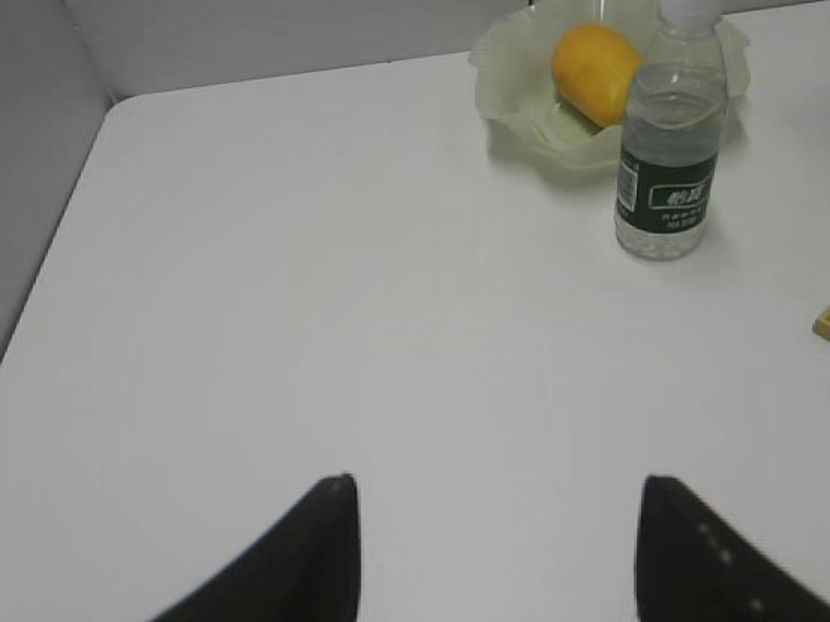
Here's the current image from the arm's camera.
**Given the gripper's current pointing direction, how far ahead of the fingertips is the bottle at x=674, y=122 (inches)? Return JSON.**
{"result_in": 13.0}

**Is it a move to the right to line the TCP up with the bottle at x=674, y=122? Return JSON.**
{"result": true}

